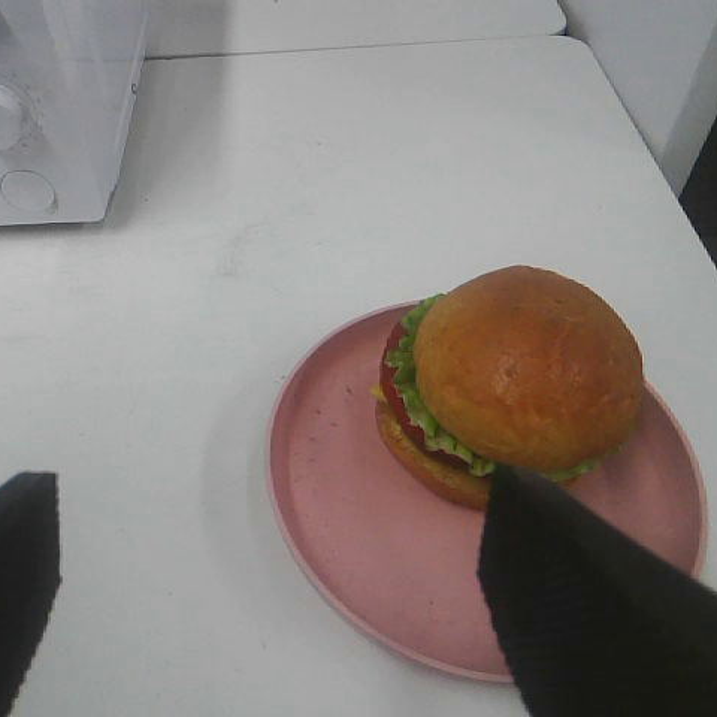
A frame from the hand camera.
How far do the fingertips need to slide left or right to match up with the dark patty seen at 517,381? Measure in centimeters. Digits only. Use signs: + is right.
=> 10.8
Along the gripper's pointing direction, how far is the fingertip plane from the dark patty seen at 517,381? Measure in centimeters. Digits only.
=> 18.3
